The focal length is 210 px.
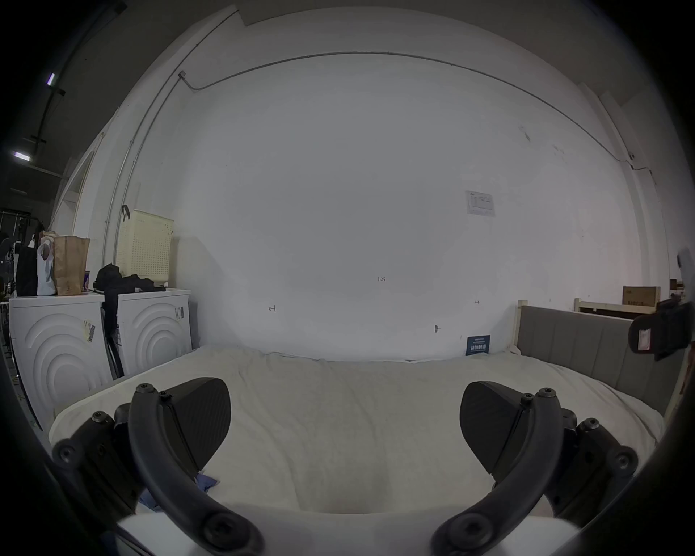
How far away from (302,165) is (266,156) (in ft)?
0.992

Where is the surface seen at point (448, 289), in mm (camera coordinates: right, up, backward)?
(595, -62, -1123)

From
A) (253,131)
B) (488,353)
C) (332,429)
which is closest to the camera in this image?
(332,429)

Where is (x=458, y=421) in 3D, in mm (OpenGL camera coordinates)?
(347, -447, -484)

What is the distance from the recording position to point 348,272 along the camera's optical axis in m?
1.160

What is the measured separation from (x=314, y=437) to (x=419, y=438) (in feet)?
0.951

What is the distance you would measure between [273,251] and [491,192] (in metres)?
1.498

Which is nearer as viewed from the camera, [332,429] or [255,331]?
[332,429]

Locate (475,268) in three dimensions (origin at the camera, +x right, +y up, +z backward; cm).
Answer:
(78.8, 6.5, -111.4)

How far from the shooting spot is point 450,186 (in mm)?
1130

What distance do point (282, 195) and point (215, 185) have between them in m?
0.599

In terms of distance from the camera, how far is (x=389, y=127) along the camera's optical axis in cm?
115.7

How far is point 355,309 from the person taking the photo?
1.151 meters

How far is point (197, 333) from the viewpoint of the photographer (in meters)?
1.222

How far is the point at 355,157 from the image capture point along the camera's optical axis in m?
1.168

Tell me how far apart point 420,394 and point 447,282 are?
682 mm

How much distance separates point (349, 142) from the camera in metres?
1.172

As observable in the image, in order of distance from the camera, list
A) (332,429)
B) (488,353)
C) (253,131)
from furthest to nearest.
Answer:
(253,131), (488,353), (332,429)

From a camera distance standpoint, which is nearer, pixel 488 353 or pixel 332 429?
pixel 332 429

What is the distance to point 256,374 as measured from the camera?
789mm

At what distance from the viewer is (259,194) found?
1.204 m

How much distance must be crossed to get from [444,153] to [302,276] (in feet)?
4.078
